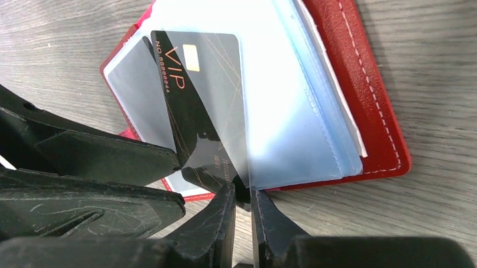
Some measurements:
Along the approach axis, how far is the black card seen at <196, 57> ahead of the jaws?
about 31 millimeters

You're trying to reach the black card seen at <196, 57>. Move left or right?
left

